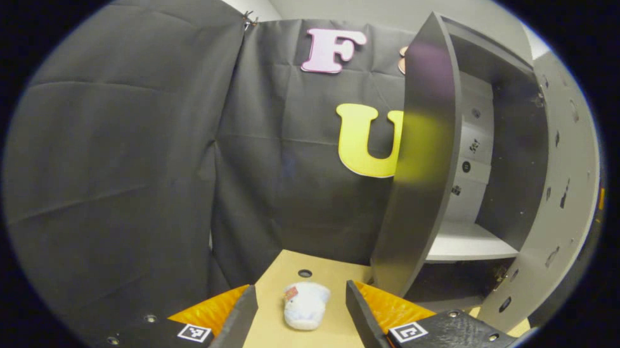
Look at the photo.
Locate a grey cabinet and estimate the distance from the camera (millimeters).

(426,145), 394 millimetres

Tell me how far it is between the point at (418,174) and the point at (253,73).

The real-world distance between the point at (418,174) and the point at (253,73) is approximately 812 millimetres.

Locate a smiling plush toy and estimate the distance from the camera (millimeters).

I don't see a smiling plush toy.

